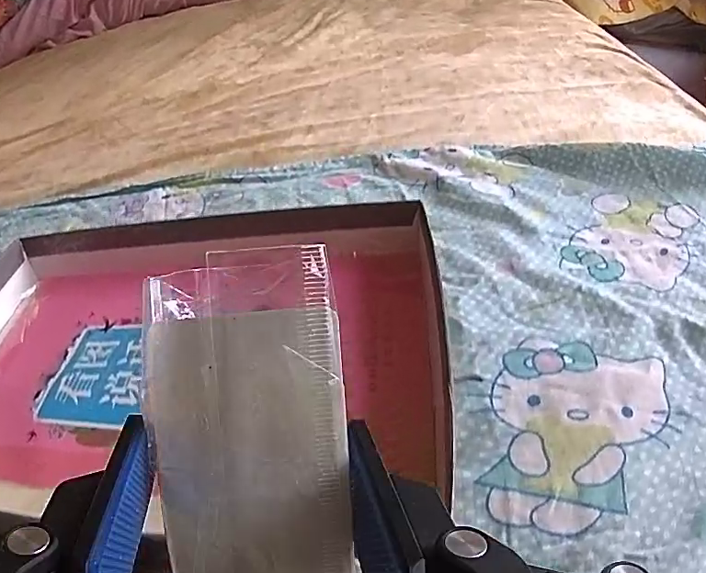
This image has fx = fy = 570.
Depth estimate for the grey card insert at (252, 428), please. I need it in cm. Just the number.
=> 10.8
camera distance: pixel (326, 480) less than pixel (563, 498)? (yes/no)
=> yes
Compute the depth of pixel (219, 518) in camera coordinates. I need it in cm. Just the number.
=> 10.6
